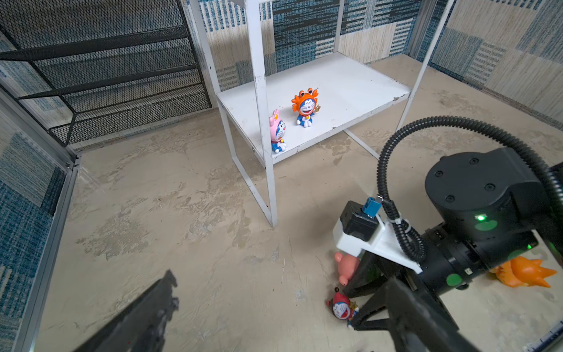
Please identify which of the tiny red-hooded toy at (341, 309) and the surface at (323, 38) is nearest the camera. The tiny red-hooded toy at (341, 309) is nearer the lens.
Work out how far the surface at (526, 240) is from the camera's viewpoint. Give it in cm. Depth: 20.6 centimetres.
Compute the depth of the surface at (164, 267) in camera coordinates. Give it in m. It's roughly 0.375 metres from the lens.
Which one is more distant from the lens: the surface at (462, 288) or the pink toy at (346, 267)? Farther: the pink toy at (346, 267)
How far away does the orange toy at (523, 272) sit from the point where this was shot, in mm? Maybe 309 millimetres.
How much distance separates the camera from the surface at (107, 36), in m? Roughly 0.476 metres from the viewpoint.
